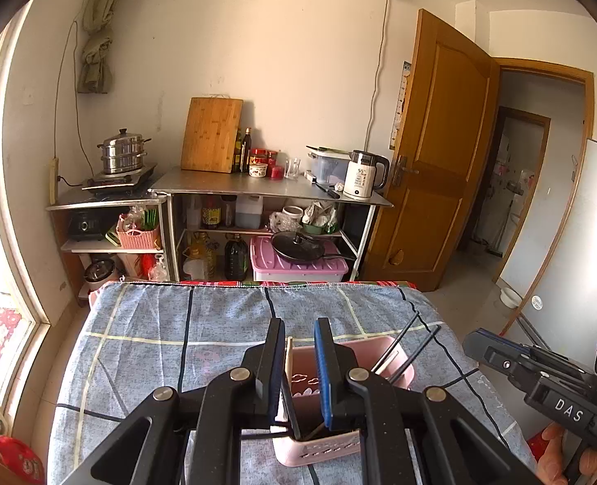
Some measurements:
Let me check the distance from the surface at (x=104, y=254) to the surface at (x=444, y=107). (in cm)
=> 222.6 cm
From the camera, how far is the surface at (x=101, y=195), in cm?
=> 93.0 cm
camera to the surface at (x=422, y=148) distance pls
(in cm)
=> 127.0 cm
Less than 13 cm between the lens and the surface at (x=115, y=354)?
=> nope
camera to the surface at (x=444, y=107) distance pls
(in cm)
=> 116.2 cm
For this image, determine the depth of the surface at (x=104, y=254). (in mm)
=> 1211 mm
